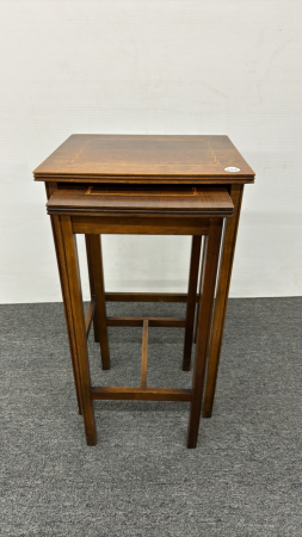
### Guess the length of the inlaid table top @ (146, 159).
45.0 centimetres

### How long is the tapered leg @ (222, 300) physically?
52.5 centimetres

